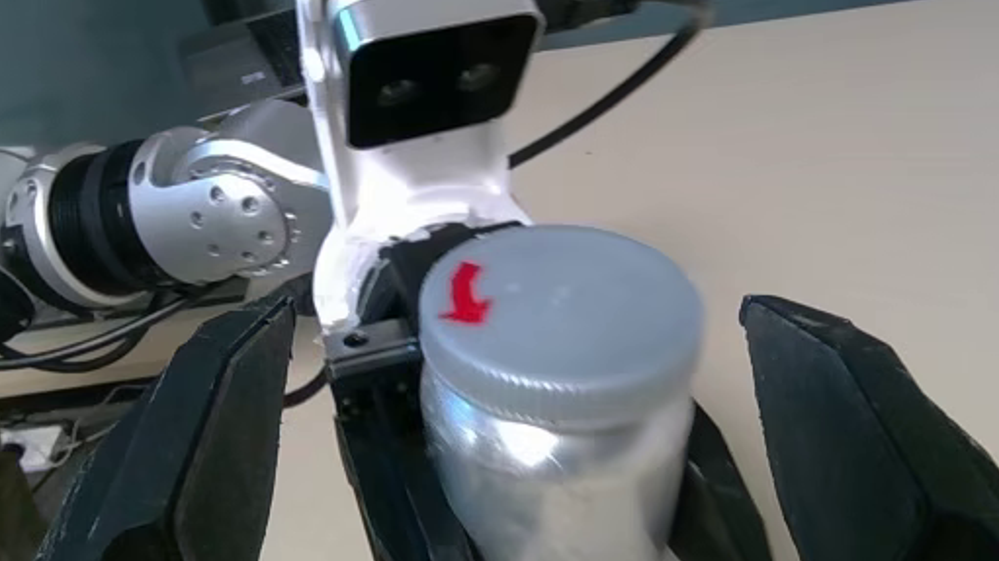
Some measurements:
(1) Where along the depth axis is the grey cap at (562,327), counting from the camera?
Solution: The camera is 130 millimeters from the grey cap at (562,327).
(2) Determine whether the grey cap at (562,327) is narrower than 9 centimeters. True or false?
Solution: true
